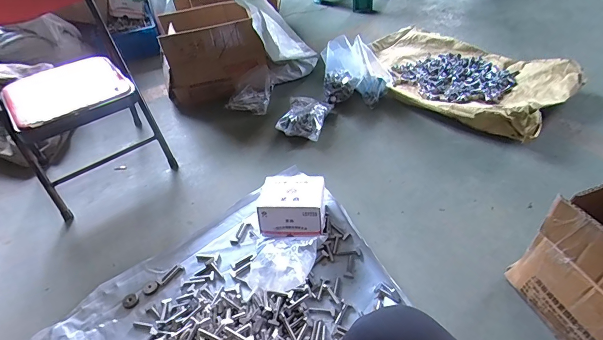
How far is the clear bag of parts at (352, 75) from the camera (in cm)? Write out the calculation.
Edge pixels: (323, 79), (392, 79)
Physical size ~ 22.9 cm
Size in the image = 392 - 323 = 69 px
Focal length ~ 360 px
Depth = focal length * physical size / size in the image = 360 * 22.9 / 69 = 119.5 cm
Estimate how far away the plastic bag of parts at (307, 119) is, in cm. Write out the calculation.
Edge pixels: (310, 97), (290, 136)
Physical size ~ 14.1 cm
Size in the image = sqrt((310 - 290)**2 + (136 - 97)**2) = 44 px
Depth = focal length * physical size / size in the image = 360 * 14.1 / 44 = 115.4 cm
